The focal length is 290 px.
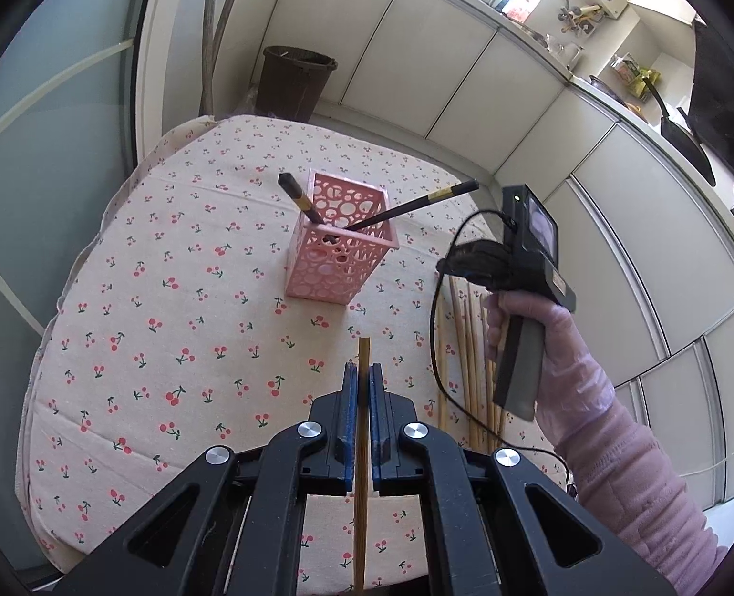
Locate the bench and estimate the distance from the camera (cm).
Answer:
(174, 323), 21.6 cm

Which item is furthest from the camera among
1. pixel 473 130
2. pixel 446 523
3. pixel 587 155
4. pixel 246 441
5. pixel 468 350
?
pixel 473 130

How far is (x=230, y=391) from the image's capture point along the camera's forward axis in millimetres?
210

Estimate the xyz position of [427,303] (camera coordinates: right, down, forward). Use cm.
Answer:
(7.3, 0.7, 35.0)

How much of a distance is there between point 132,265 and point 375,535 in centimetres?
33.4

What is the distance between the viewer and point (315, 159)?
1.351 feet

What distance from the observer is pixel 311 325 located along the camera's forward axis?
273 millimetres

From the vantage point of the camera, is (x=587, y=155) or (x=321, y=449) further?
(x=587, y=155)

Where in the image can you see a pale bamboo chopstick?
(362, 467)

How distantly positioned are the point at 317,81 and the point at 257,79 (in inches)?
13.74

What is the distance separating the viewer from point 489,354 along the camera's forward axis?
0.249 meters

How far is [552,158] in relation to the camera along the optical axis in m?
0.910

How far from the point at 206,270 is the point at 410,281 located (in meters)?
0.234

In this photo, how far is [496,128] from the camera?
3.469 ft

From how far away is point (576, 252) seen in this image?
0.780 meters

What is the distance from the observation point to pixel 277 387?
0.229 metres

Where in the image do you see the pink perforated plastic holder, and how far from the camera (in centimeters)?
(338, 257), 23.6 centimeters

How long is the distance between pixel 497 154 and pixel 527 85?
38.9cm

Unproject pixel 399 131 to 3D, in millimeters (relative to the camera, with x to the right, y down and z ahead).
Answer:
(142, -724, 1128)

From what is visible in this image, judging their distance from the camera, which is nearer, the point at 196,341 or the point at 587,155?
the point at 196,341
